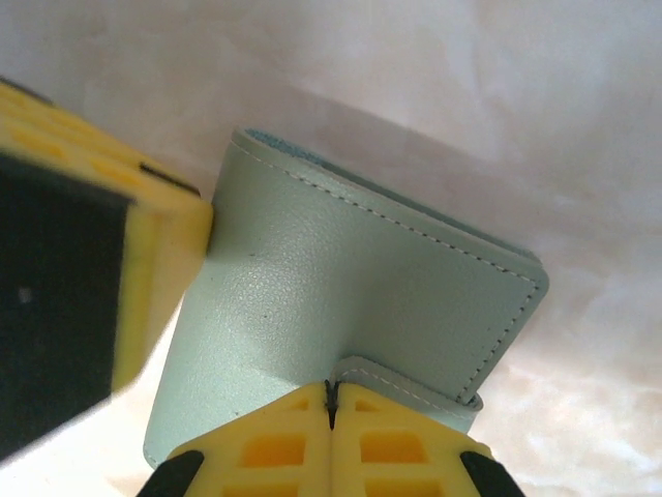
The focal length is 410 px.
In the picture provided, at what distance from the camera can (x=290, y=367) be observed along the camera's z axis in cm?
9.8

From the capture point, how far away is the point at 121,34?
96mm

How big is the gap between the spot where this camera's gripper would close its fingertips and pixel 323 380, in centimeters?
0.7

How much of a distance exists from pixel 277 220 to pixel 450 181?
4.1 cm

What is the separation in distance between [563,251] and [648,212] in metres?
0.019

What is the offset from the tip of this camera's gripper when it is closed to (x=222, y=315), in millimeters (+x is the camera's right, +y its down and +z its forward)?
(-27, -20, 4)

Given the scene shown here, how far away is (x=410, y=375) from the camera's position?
0.094m

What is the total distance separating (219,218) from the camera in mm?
93

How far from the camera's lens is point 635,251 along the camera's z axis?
0.305 ft

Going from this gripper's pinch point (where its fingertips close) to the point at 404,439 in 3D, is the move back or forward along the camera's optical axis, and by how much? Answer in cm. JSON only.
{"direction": "back", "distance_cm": 2.3}

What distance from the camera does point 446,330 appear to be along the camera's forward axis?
8.9 centimetres

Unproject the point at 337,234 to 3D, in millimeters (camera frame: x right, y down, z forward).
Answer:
(1, -4, 86)

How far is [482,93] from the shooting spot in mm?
87

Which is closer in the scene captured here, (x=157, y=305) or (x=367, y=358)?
(x=157, y=305)

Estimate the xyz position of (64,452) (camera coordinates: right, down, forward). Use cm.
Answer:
(-10.3, 7.7, 15.5)

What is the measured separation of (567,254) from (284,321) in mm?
69

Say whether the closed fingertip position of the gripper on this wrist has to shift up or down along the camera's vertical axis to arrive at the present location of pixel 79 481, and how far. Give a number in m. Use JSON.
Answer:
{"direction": "down", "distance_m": 0.056}

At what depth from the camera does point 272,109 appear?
9.6cm

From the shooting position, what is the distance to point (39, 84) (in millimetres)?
104

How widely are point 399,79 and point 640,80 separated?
1.90 inches

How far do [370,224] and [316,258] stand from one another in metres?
0.014

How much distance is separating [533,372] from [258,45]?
0.107 meters

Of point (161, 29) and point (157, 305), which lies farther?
point (161, 29)

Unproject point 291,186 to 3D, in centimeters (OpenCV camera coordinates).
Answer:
(-0.8, -1.4, 8.4)
